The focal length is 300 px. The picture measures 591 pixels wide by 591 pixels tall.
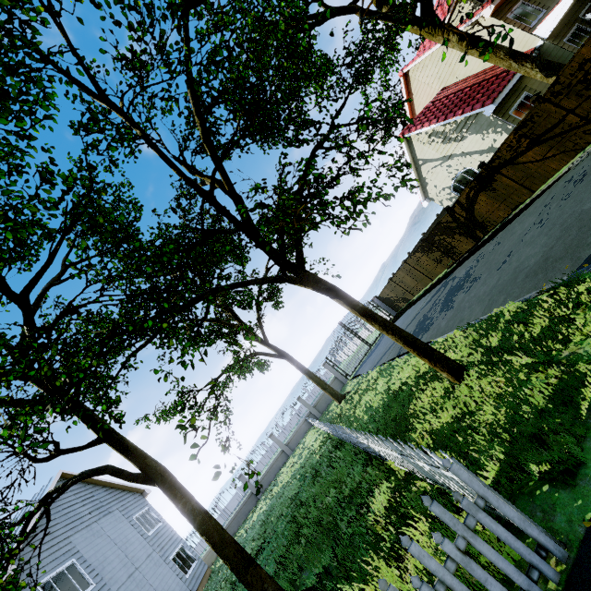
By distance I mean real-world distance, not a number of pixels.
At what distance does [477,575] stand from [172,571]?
19419 mm

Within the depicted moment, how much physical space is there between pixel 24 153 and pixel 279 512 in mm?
14065

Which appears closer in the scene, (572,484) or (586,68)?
(572,484)

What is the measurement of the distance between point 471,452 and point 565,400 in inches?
52.5

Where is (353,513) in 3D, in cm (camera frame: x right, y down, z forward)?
(123, 466, 631)

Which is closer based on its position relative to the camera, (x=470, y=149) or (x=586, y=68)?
(x=586, y=68)

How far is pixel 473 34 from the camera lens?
232 inches

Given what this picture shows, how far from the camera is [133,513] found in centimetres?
1698

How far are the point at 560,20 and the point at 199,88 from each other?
18.1m

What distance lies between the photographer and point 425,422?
250 inches

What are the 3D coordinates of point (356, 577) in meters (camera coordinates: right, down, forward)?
(0.99, 4.54, 4.75)

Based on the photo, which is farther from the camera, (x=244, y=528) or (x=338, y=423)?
(x=244, y=528)

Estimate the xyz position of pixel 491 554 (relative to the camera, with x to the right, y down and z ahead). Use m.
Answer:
(1.65, 2.18, 2.49)

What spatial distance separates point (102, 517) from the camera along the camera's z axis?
590 inches

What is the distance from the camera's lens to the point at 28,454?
5055 millimetres

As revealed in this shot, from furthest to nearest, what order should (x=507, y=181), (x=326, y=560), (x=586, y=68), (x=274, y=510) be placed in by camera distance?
(x=274, y=510), (x=507, y=181), (x=586, y=68), (x=326, y=560)

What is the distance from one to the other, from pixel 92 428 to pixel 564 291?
926 centimetres

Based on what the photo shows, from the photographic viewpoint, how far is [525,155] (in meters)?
11.0

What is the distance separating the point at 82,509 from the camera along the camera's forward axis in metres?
14.5

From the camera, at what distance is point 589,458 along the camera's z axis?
2.90 metres

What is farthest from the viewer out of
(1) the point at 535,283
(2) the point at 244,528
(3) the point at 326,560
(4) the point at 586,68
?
(2) the point at 244,528

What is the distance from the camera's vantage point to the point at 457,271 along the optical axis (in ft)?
49.2

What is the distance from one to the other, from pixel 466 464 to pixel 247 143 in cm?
683
